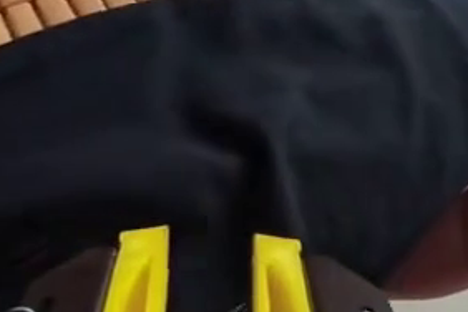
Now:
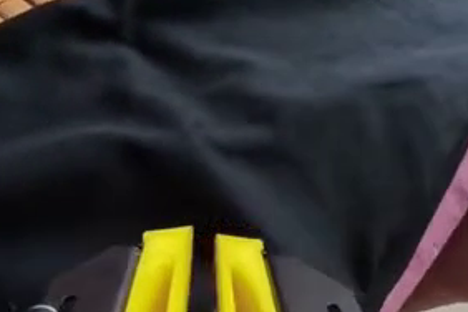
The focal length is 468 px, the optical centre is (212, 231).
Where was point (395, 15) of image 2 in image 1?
[433, 41]
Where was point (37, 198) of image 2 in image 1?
[146, 96]
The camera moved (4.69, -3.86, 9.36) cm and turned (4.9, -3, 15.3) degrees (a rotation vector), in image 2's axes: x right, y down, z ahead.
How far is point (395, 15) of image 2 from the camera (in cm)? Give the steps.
In image 1: (433, 41)
Lens distortion: too large to triangulate
Depth by eye: about 38.2 cm
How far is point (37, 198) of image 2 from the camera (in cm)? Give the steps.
In image 1: (146, 96)
Lens distortion: too large to triangulate
Depth by eye: about 25.3 cm
